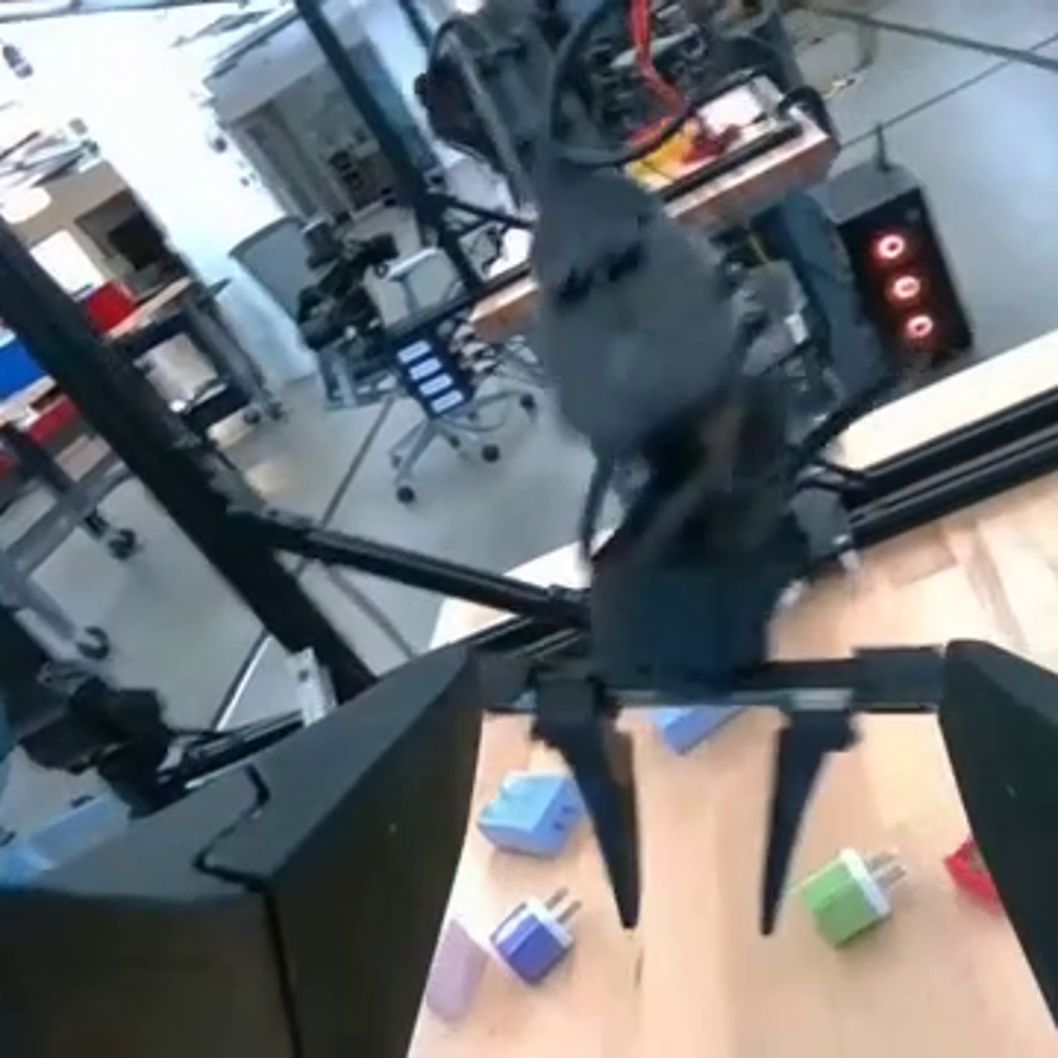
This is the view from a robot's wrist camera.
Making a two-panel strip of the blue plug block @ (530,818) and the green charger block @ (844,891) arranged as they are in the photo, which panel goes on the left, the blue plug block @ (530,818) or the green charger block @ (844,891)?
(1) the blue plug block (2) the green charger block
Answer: 1
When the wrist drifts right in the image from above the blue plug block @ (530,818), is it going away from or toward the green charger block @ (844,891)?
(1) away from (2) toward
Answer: 2
